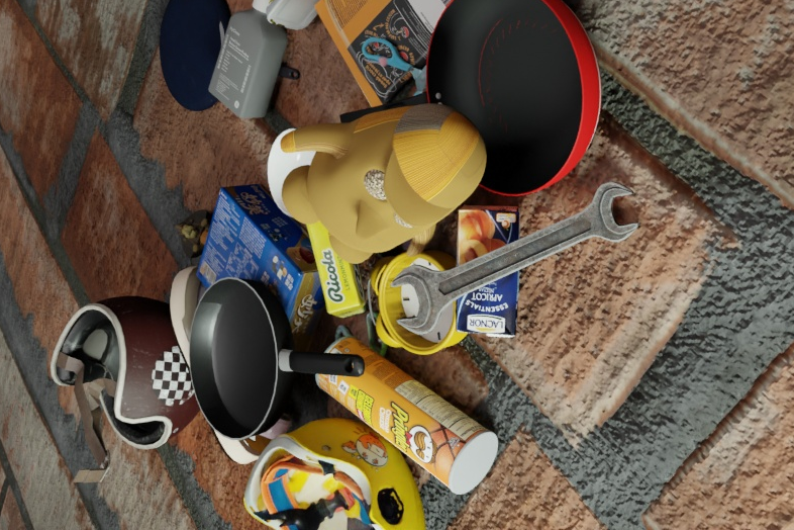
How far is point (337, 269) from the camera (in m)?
1.06
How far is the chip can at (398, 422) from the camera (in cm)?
104.5
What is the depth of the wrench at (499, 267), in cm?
90.7
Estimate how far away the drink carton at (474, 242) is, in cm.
95.0
